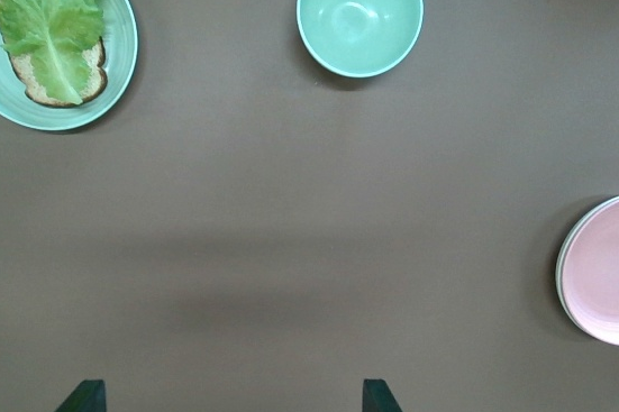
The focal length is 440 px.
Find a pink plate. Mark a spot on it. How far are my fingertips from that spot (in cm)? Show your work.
Where the fingertips would meet: pixel (235, 389), depth ~ 16.4 cm
Pink plate: pixel (588, 265), depth ~ 55.6 cm
Ahead = object depth - fingertip depth = 55.6 - 16.4 = 39.2 cm
Right of the fingertips ~ 43.0 cm
Down from the fingertips ~ -1.0 cm
Distance = sqrt(ahead**2 + right**2 + down**2) = sqrt(39.2**2 + 43.0**2 + (-1.0)**2) = 58.2 cm
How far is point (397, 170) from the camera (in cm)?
53.6
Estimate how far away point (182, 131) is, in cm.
51.8
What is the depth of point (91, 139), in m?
0.52
